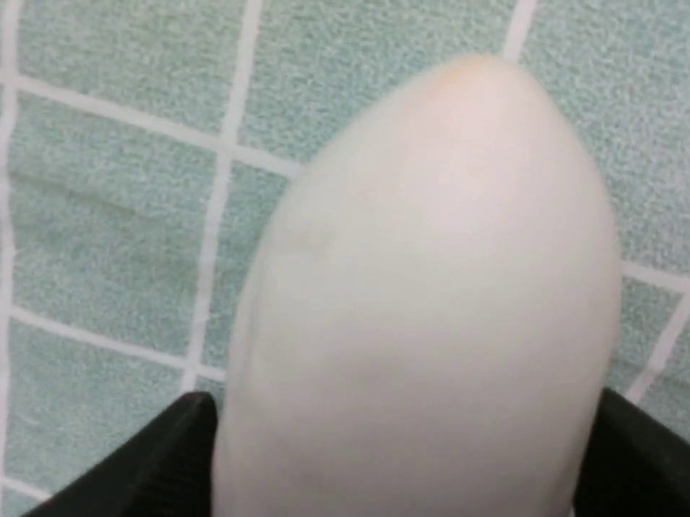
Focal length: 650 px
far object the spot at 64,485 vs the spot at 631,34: the spot at 64,485
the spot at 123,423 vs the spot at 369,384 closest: the spot at 369,384
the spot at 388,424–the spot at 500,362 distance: 0.7 in
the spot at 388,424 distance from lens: 3.4 in
